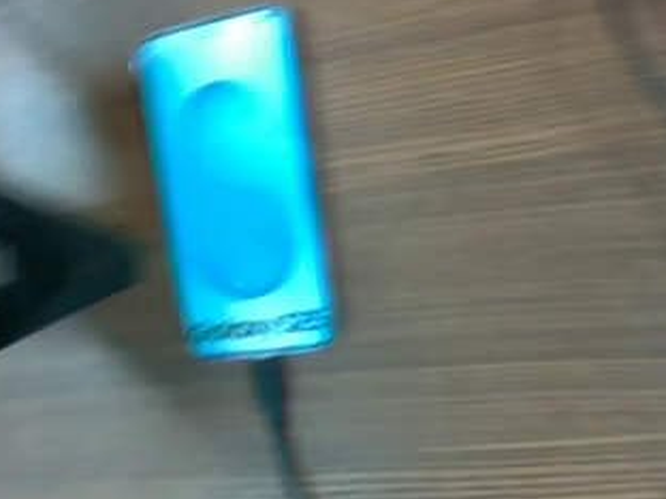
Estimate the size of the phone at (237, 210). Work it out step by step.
Real size ≈ 14.6 cm
Endpoints: (209, 20), (259, 356)
Size in pixels = sqrt((259 - 209)^2 + (356 - 20)^2) = 340 px
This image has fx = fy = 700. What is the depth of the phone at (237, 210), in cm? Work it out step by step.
Depth = focal length * real size / size in pixels = 700 * 14.6 / 340 = 30.1 cm
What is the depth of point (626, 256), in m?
0.27
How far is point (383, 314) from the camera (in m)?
0.30
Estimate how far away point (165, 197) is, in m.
0.31
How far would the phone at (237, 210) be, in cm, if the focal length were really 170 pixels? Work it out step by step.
Depth = focal length * real size / size in pixels = 170 * 14.6 / 340 = 7.3 cm
